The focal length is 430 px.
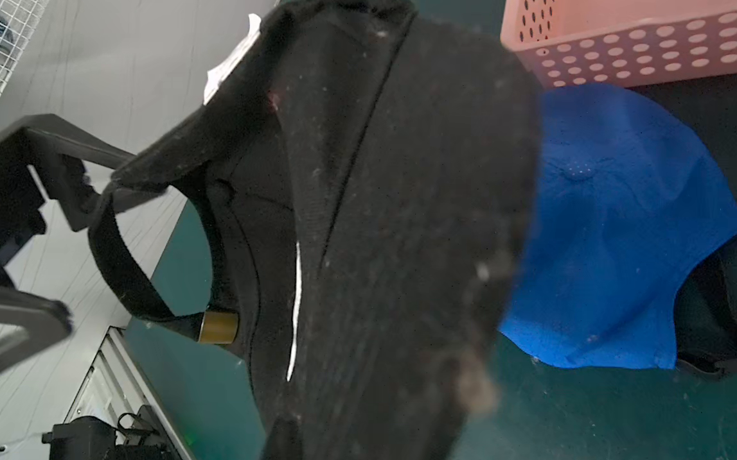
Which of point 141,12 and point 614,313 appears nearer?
point 614,313

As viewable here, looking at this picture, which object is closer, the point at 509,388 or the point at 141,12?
the point at 509,388

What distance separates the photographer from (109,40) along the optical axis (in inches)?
23.99

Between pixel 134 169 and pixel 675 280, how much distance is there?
0.998 ft

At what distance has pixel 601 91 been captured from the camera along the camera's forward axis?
0.325m

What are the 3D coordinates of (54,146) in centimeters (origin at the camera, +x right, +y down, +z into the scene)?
(-16.1, -4.0, 19.8)

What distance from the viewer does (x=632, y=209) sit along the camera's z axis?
0.272m

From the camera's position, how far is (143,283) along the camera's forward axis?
0.577 ft

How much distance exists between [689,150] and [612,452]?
183 mm

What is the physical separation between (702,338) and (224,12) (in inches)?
29.93

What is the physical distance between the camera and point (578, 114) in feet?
1.030

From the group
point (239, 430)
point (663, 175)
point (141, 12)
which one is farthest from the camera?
point (141, 12)

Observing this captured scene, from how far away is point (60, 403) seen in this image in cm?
71.4

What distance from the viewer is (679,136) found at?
0.288m

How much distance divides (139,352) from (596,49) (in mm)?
684

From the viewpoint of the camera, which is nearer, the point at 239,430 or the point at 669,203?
the point at 669,203

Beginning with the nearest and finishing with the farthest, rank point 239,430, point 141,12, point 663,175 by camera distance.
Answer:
1. point 663,175
2. point 239,430
3. point 141,12

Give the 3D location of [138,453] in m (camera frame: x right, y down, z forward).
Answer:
(-0.272, 0.245, 0.488)

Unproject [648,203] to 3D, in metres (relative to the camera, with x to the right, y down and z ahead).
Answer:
(0.154, -0.015, 0.272)

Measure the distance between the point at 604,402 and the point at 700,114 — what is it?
208 millimetres

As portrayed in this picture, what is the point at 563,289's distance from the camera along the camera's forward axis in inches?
11.84

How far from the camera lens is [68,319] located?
6.04 inches

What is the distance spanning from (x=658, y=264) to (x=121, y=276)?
0.291 meters
